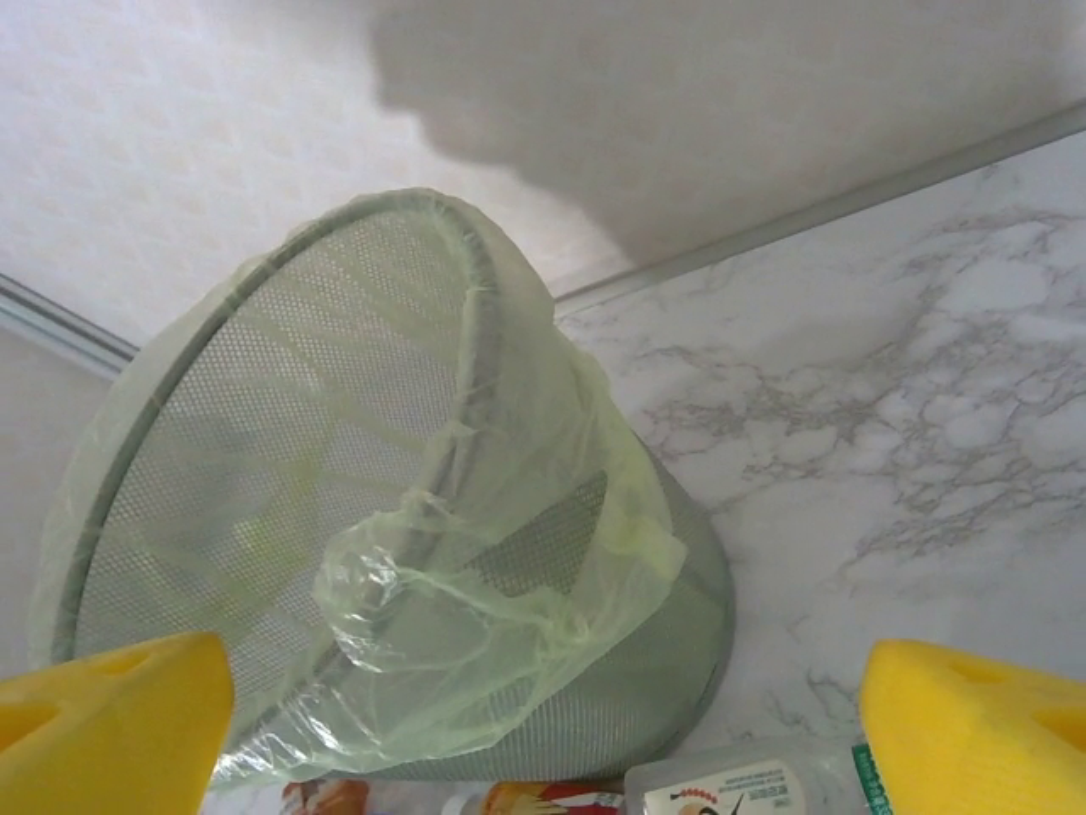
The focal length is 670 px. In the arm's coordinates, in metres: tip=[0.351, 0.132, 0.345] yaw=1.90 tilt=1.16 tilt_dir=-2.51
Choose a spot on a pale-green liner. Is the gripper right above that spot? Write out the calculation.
Pale-green liner: pixel (492, 595)
Going straight down, the gripper lands: below the image
Error right in the image ≈ -0.068 m
Error up in the image ≈ 0.049 m
Image right, in the arm's axes = (cos(yaw), sin(yaw)) = (cos(1.90), sin(1.90)) = (-0.323, 0.946)
Image up, in the arm's axes = (-sin(yaw), cos(yaw)) = (-0.946, -0.323)
Move = error right × image right + error up × image up = -0.068 × (-0.323, 0.946) + 0.049 × (-0.946, -0.323) = (-0.024, -0.080) m
Target = tip + move = (0.351, 0.132) + (-0.024, -0.080) = (0.327, 0.052) m
Length of the move = √((-0.024)² + (-0.080)²) = 0.084 m
Lined up (within 0.02 m)? 0.084 ≥ 0.02, so no
